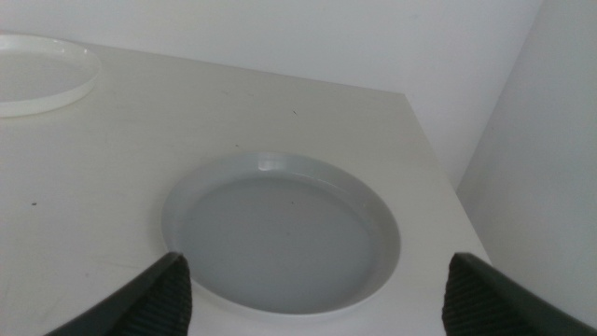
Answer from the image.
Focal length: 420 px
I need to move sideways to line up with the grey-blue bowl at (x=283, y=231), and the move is 2 cm to the left.
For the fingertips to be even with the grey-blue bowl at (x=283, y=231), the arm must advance 20 cm.
